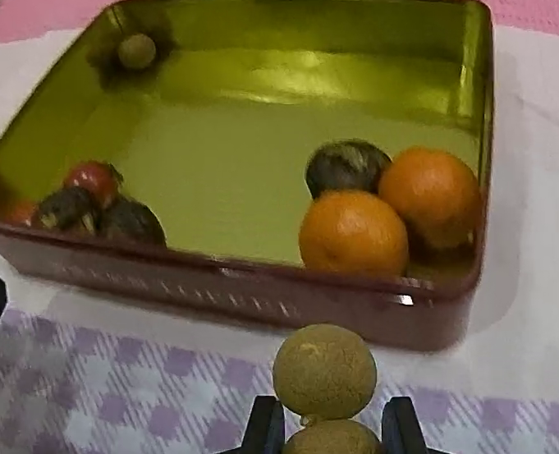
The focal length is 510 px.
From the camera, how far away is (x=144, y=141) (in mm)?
286

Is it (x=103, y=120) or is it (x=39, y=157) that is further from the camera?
(x=103, y=120)

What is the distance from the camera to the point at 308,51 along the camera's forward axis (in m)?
0.30

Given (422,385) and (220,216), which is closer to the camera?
(422,385)

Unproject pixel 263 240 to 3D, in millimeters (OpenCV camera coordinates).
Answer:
(-7, 6, 230)

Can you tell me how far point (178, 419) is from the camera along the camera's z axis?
0.622 ft

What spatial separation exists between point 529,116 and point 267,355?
0.18 m

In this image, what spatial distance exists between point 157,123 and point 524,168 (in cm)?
20.5

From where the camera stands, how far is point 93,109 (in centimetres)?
31.2

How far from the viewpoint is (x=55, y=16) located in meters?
0.42

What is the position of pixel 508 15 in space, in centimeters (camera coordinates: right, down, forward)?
(15.3, -15.1, 30.3)

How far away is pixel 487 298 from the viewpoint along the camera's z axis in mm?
193

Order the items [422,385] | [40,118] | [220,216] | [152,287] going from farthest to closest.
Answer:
[40,118] > [220,216] > [152,287] > [422,385]

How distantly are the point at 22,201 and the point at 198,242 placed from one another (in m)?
0.11

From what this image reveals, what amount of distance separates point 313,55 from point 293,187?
10.4cm

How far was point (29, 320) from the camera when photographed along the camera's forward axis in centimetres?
23.2

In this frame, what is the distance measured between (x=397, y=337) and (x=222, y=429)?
0.251ft

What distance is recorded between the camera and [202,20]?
302mm

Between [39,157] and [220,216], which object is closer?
[220,216]

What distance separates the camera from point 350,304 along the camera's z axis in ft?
0.55

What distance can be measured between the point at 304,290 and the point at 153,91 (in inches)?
7.96

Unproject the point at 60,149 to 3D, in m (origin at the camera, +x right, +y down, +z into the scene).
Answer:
(-0.135, -0.050, 0.289)

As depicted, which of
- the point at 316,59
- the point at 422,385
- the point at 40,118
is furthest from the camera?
the point at 316,59
